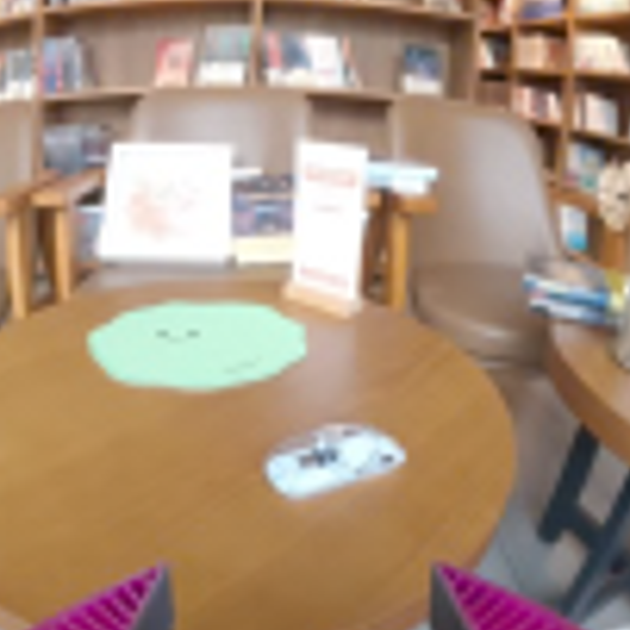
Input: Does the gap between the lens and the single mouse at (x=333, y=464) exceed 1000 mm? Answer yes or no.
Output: no
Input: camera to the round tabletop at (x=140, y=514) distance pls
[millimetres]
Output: 366 mm
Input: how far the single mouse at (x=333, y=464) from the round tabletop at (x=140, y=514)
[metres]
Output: 0.157 m
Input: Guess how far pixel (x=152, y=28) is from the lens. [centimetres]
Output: 209.2 cm
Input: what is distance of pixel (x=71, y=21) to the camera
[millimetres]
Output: 1992 mm
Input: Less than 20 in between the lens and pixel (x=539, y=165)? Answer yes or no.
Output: no
